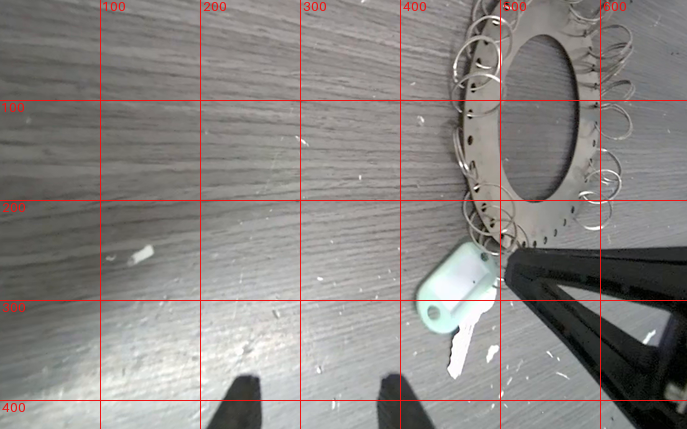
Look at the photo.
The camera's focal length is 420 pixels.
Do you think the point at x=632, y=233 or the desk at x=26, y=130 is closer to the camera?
the desk at x=26, y=130
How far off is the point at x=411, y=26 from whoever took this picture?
16.8 cm
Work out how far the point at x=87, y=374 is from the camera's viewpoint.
11.6 cm
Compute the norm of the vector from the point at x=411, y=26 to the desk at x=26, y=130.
13.9 cm
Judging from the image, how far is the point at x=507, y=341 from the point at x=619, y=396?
7.0 cm
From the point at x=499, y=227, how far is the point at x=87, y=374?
19.1 cm
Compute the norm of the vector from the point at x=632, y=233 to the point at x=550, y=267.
20.5 cm
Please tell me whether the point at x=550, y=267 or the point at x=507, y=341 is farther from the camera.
the point at x=507, y=341
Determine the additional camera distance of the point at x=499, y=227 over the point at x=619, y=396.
4.4 cm
